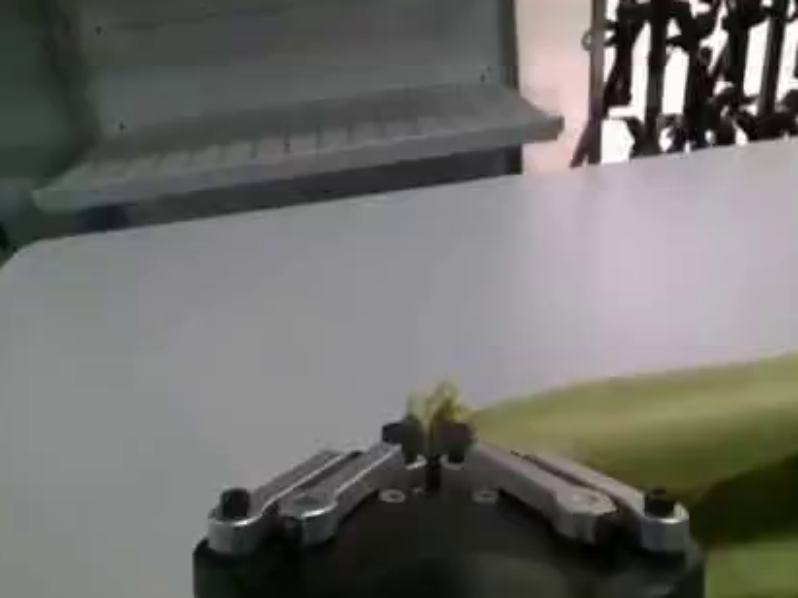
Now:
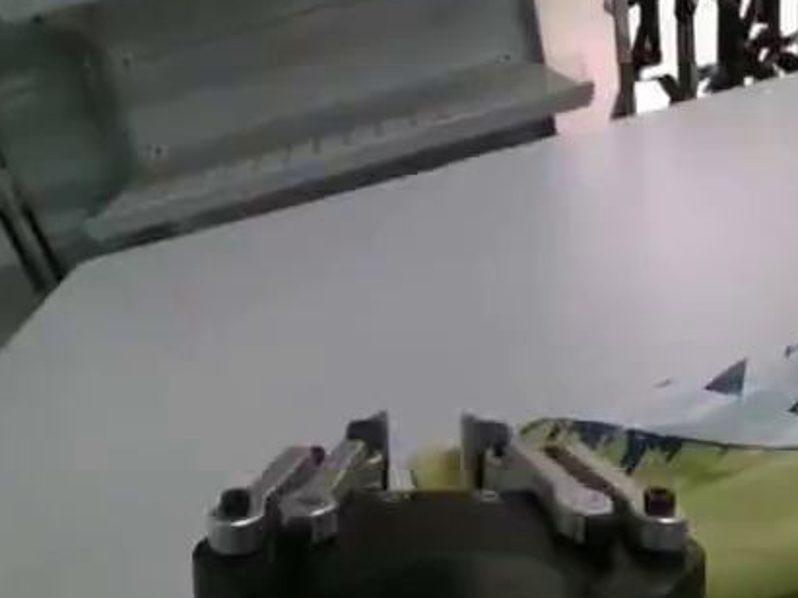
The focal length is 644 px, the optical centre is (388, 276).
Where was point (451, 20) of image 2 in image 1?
[433, 34]
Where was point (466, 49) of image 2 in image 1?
[445, 65]
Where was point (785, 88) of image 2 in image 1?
[745, 156]
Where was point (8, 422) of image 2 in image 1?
out of view
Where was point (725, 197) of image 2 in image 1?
[681, 260]
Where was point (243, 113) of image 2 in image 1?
[214, 98]
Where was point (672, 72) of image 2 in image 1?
[639, 116]
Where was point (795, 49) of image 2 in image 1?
[753, 109]
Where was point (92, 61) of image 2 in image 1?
[62, 24]
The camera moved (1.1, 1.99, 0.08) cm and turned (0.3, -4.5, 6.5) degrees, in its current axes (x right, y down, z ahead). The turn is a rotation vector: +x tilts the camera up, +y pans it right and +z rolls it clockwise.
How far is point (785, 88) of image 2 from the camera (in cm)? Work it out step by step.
Same point in image 1: (745, 156)
Lens distortion: small
With the camera's turn undone = (745, 156) rotated by (-0.3, 4.5, -6.5) degrees = (797, 109)
Disparity in y = 109 - 88 = 21 px
Pixels from centre = 109 - 276 = -167 px
Depth = (focal length * move down - pixels from centre * move ahead) / disparity = (644 * 1.99 - (-167) * 0.08) / 21 = (1281.56 - (-13.36)) / 21 = 1294.92 / 21 = 61.7 cm
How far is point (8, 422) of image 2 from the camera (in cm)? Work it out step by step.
Same point in image 1: out of view, so can't triangulate
Estimated depth ≈ 41.5 cm
